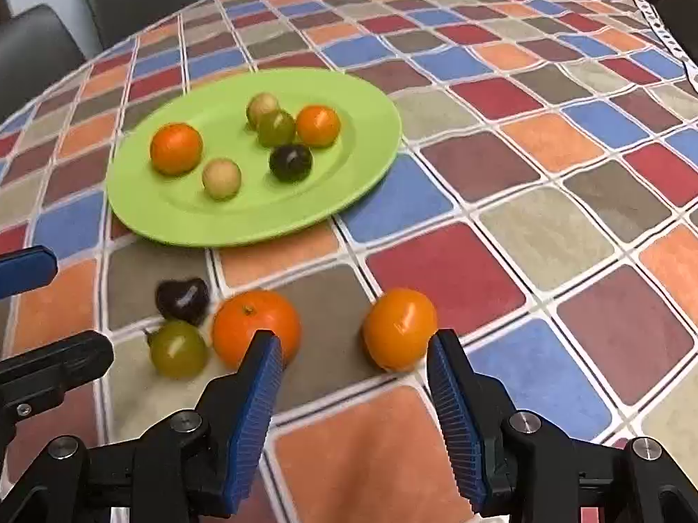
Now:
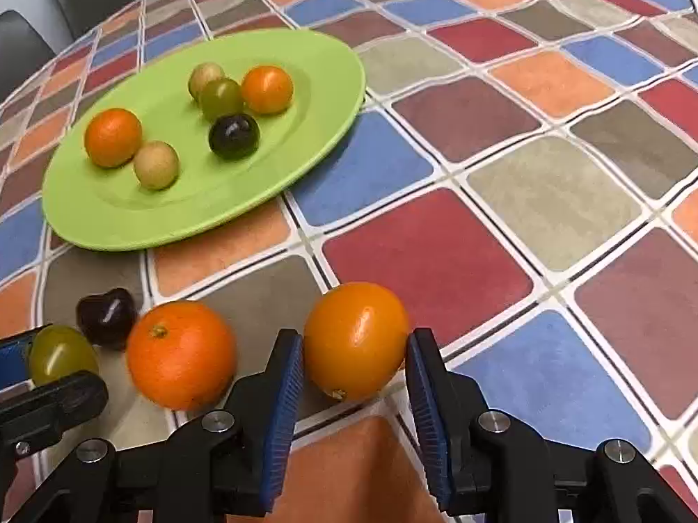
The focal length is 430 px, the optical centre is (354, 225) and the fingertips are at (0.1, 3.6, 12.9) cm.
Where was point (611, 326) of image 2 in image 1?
[583, 334]
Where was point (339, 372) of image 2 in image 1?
[392, 349]
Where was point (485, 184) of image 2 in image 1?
[493, 221]
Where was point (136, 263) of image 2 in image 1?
[203, 259]
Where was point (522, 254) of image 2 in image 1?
[519, 277]
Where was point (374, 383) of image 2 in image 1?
[412, 360]
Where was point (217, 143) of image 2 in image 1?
[277, 167]
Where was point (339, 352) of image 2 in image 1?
[393, 328]
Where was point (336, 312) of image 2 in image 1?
[391, 301]
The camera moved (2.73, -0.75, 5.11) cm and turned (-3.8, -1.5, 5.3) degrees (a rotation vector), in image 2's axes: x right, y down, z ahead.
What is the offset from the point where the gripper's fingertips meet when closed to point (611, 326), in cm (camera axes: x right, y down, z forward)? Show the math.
Same point in image 1: (583, 334)
Lens distortion: large, but it mostly cancels out here
With the camera's turn undone = (583, 334) rotated by (3.8, 1.5, -5.3) degrees = (602, 283)
Parallax in y = 283 - 326 = -43 px
Pixels from centre = 283 - 225 = 58 px
Depth = (focal length * move down - pixels from centre * move ahead) / parallax = (430 * (-0.75) - 58 * 5.11) / (-43) = (-322.5 - 296.38) / (-43) = -618.88 / (-43) = 14.4 cm
Right of the camera ~ 10.1 cm
Down from the camera ~ 4.0 cm
Offset = (right, down, depth) - fingertips = (10.1, 4.0, 14.4) - (0.1, 3.6, 12.9) = (10.0, 0.4, 1.5) cm
Between the fingers? no
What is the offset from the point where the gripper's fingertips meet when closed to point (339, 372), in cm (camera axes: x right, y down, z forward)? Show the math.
Same point in image 1: (392, 349)
Lens distortion: small
With the camera's turn undone = (392, 349) rotated by (3.8, 1.5, -5.3) degrees = (412, 315)
Parallax in x = 412 - 339 = 73 px
Pixels from centre = 412 - 354 = 58 px
Depth = (focal length * move right - pixels from centre * move ahead) / parallax = (430 * 2.73 - 58 * 5.11) / 73 = (1173.9 - 296.38) / 73 = 877.52 / 73 = 12.0 cm
Right of the camera ~ -0.4 cm
Down from the camera ~ 4.3 cm
Offset = (right, down, depth) - fingertips = (-0.4, 4.3, 12.0) - (0.1, 3.6, 12.9) = (-0.5, 0.7, -0.9) cm
Between the fingers? yes
